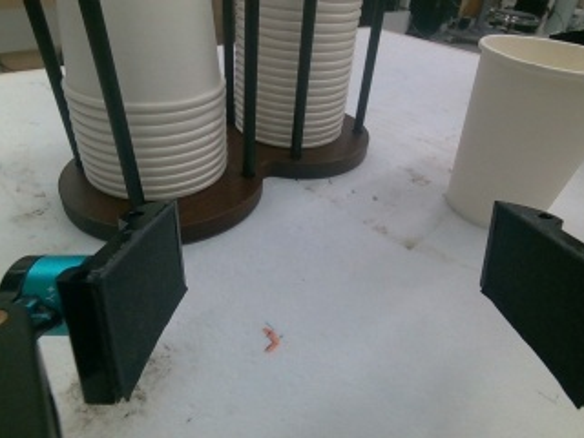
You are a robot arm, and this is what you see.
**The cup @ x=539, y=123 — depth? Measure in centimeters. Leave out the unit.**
18.0

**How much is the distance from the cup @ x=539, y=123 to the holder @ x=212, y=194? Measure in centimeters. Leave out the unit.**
16.1

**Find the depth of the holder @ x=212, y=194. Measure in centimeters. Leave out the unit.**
20.6

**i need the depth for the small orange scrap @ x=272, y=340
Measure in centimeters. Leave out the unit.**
15.0

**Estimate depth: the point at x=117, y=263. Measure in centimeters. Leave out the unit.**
7.0

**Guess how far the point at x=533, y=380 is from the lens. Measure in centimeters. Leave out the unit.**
14.6

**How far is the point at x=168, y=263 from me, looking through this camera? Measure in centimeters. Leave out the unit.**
9.7

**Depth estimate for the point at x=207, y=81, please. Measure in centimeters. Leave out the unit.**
18.3

